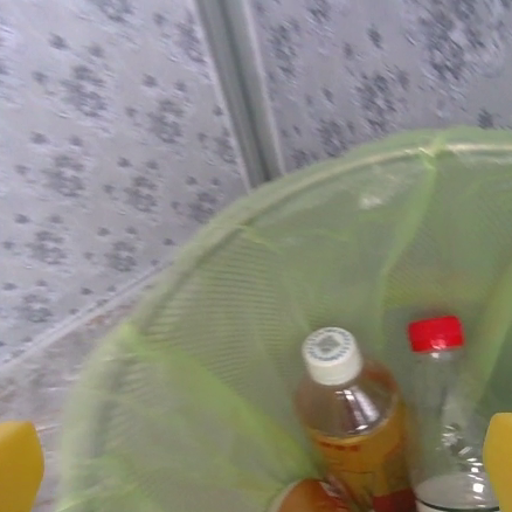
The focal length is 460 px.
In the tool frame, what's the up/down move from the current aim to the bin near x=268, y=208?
up 11mm
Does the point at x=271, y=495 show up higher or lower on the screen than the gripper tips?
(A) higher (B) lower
B
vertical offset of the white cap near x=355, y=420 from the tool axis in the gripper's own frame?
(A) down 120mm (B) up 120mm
A
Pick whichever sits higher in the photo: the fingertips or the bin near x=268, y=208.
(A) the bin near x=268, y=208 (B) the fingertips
A
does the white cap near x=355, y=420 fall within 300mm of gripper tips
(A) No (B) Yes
B
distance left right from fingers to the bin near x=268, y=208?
right 4mm
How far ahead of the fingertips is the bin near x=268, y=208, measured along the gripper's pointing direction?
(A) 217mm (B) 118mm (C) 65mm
B
